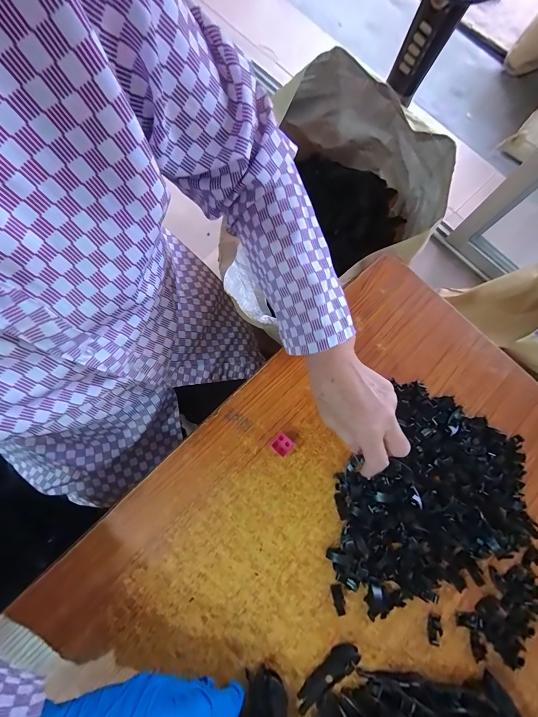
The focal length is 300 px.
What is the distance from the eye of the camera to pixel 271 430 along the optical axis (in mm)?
351

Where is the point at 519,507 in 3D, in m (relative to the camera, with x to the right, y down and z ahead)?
(0.276, 0.164, 0.326)

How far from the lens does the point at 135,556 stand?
0.316 meters

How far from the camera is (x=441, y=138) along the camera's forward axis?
0.398 m

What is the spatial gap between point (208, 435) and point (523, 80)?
1952 mm

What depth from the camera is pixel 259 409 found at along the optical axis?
0.357 meters

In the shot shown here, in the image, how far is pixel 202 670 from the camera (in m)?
0.295

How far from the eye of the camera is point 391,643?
0.311 m

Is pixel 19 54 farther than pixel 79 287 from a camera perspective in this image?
No

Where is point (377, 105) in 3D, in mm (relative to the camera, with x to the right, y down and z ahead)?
(164, -382, 446)

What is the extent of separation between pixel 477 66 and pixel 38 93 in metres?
1.989

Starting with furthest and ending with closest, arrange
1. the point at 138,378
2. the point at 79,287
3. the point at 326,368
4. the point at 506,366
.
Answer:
the point at 506,366, the point at 138,378, the point at 326,368, the point at 79,287

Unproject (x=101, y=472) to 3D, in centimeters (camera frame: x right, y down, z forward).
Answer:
(-23.0, 15.6, 40.4)

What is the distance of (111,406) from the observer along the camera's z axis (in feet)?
1.066

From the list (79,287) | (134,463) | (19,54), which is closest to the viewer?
(19,54)

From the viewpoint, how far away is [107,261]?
20.9 centimetres

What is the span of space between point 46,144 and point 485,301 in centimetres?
91.9

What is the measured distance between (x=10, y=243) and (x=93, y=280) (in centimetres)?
5.0

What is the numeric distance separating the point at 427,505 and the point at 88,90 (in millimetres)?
434

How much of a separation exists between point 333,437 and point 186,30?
0.365m

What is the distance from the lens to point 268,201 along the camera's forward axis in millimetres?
268

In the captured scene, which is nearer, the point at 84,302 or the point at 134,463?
the point at 84,302

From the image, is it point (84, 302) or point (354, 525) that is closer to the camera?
point (84, 302)
